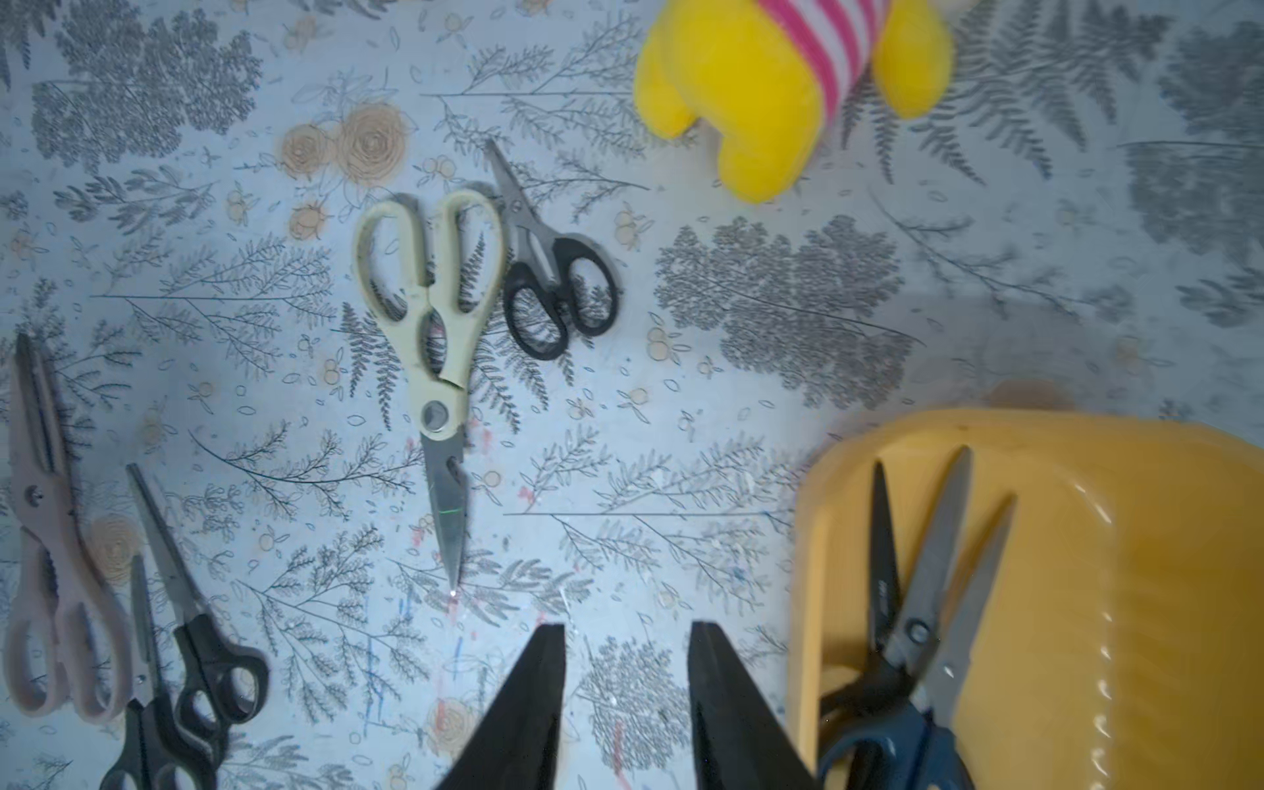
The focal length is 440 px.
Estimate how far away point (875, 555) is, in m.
0.206
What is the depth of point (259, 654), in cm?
24.5
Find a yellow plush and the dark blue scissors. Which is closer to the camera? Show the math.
Yellow plush: at (757, 67), depth ≈ 15.8 cm
Dark blue scissors: at (884, 717), depth ≈ 18.0 cm
Compare the depths: 15.8 < 18.0
Closer: yellow plush
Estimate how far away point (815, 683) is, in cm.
15.0
